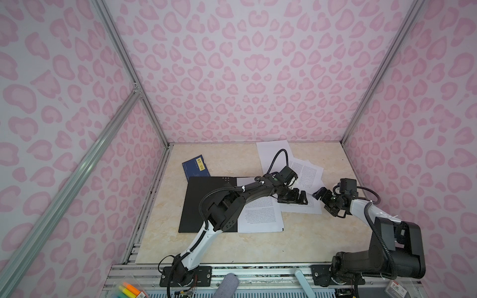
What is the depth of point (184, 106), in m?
1.062
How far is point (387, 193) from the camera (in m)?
0.910
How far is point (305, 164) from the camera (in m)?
1.118
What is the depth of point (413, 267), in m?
0.421
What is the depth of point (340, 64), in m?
0.892
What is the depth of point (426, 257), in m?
0.711
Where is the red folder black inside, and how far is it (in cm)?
(197, 184), 104.2 cm
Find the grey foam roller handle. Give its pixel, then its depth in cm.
(228, 286), 69.8 cm
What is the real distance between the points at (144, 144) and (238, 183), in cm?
57.3
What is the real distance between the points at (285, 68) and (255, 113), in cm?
29.1
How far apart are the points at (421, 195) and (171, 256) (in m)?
1.015
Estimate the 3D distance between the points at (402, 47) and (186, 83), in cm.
98.9
